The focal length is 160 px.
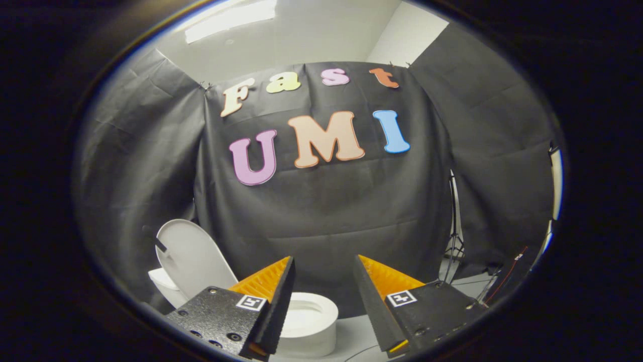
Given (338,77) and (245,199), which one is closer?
(245,199)

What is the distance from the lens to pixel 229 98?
2.974ft

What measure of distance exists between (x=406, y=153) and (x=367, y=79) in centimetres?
69.8

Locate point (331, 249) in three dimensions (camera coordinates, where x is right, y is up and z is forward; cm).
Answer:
(2.6, -34.2, 69.3)

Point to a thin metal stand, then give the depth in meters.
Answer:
[454,241], 0.758 meters

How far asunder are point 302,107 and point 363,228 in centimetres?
82.0

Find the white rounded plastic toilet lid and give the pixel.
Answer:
(193, 259)

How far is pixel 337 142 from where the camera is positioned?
794 millimetres

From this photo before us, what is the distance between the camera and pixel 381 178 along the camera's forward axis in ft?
2.48

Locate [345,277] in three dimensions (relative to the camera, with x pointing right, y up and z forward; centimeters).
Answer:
(9.6, -52.2, 66.1)

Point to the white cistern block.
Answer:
(163, 286)

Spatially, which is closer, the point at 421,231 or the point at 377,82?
the point at 421,231

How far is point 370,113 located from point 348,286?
1.08 metres

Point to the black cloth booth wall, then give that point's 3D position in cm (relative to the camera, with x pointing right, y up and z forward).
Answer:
(331, 200), at (2.6, -8.6, 74.0)

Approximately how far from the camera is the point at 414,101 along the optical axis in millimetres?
840

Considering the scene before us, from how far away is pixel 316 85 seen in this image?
887 mm

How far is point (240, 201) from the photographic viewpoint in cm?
74.7

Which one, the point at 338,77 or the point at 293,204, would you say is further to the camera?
the point at 338,77

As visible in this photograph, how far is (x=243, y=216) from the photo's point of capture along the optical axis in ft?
2.40

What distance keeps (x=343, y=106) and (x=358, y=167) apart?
437mm

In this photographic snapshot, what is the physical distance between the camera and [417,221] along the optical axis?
70.4 cm
